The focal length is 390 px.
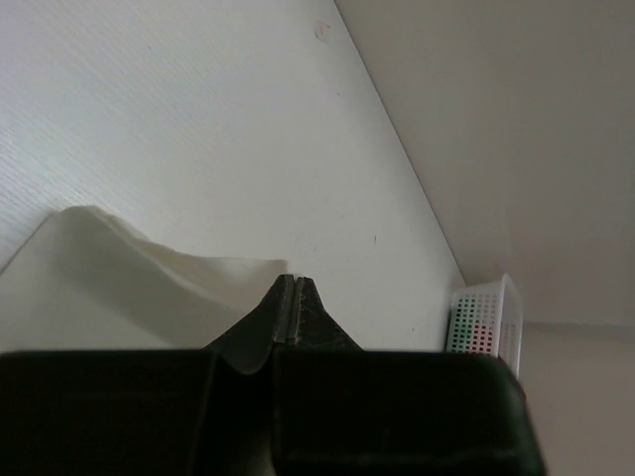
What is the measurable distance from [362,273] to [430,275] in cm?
24.9

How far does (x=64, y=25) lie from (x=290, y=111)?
20.7 cm

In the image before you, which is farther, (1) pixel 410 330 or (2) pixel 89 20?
(1) pixel 410 330

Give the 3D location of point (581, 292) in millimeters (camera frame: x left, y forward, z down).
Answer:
(-552, 783, 102)

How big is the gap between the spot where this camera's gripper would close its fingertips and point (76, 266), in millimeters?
158

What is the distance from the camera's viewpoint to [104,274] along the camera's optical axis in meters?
0.245

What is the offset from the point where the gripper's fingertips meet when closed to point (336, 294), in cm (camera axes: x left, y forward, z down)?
(-3.7, 31.0, 4.5)

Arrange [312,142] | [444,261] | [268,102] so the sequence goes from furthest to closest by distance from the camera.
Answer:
[444,261]
[312,142]
[268,102]

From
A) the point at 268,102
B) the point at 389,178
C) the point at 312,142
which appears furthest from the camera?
the point at 389,178

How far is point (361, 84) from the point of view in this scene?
50.5cm

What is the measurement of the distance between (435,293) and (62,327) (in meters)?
0.630

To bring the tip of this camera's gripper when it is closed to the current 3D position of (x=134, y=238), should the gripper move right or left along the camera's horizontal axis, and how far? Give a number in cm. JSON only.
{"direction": "left", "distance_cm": 11.2}

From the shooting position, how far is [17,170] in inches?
8.19

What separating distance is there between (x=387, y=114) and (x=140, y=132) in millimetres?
396

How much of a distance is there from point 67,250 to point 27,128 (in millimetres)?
70

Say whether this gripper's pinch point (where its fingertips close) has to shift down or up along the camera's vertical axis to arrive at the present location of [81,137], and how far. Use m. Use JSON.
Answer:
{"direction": "up", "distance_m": 0.080}

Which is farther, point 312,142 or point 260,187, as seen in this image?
point 312,142

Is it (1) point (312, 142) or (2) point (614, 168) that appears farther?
(2) point (614, 168)

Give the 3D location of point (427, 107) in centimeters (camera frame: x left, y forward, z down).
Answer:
(-16.3, 53.9, -18.6)

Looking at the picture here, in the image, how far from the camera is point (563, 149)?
525mm

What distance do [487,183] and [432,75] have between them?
21.5 cm

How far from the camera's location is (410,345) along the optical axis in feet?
2.089

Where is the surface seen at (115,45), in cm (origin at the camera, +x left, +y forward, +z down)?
(12.6, 25.0, -12.7)

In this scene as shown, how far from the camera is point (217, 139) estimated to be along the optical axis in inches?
12.50

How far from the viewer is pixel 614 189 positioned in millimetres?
555

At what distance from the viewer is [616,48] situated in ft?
1.333

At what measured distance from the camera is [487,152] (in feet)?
1.868
